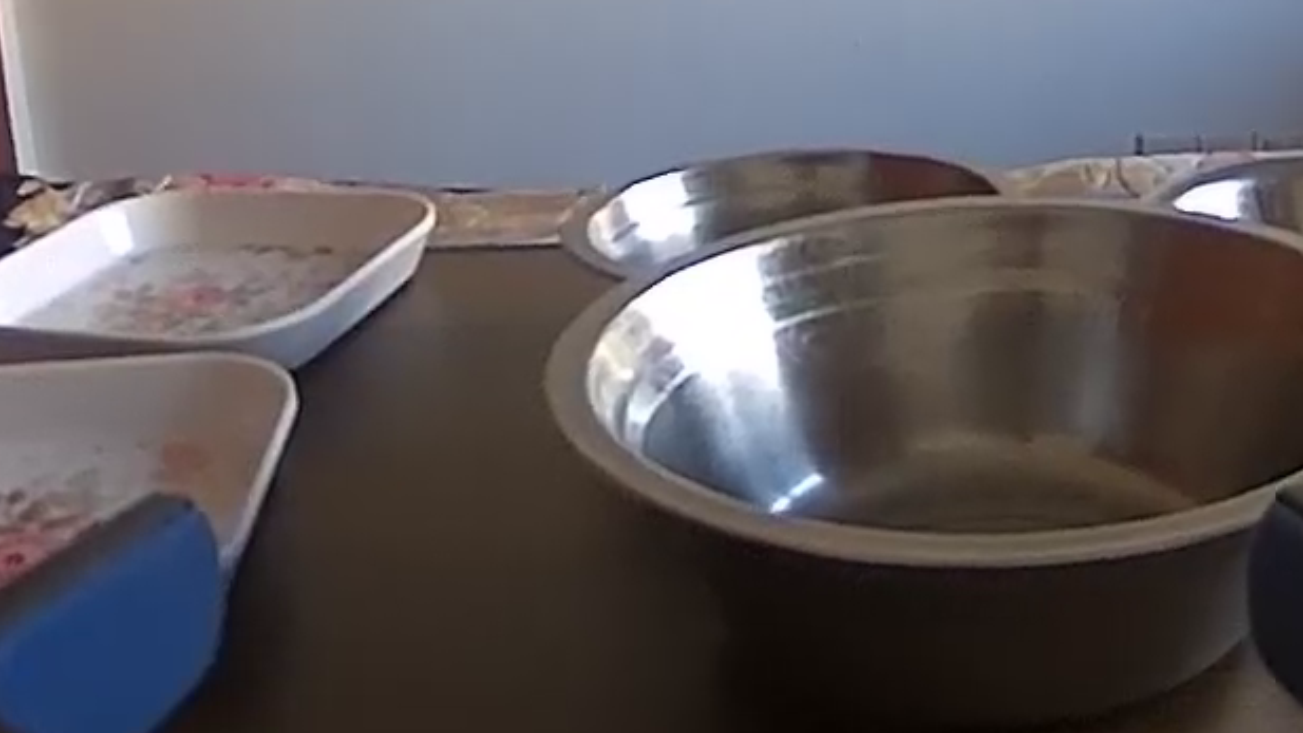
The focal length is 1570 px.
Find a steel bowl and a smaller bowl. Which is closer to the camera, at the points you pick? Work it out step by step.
Steel bowl: pixel (974, 455), depth: about 34.1 cm
Smaller bowl: pixel (670, 197), depth: about 46.1 cm
Comparison: 34.1 < 46.1
Closer: steel bowl
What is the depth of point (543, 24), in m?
2.231
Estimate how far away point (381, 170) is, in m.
2.310
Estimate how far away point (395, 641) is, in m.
0.301
